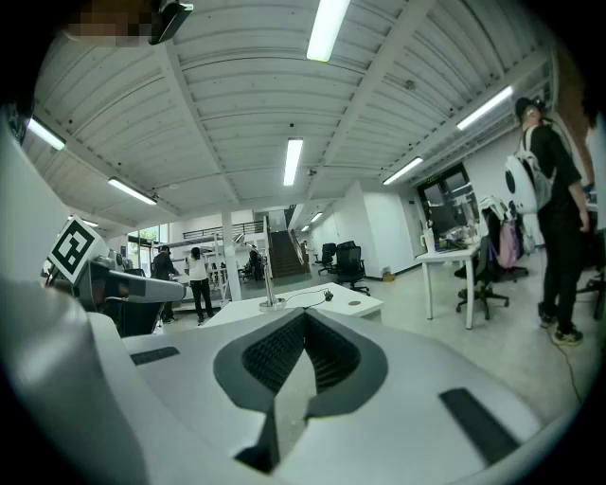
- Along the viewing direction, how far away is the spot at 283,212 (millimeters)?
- 5128 millimeters
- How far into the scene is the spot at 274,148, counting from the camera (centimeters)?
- 220 centimeters
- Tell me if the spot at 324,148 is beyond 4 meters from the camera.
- Nope
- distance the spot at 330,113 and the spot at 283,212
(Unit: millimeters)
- 3790 millimeters
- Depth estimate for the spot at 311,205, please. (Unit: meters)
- 4.63 meters
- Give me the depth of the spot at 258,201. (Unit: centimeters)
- 394 centimeters
